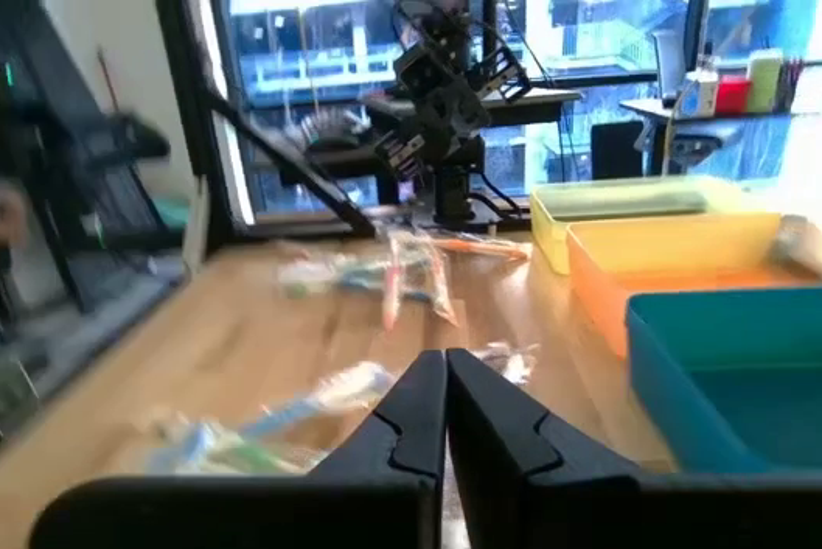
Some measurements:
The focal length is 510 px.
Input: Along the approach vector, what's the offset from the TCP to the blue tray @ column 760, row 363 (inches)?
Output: about 9.9 in
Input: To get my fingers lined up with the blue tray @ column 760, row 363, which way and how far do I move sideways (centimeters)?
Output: right by 27.0 cm
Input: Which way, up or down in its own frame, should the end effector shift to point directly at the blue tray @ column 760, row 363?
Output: down
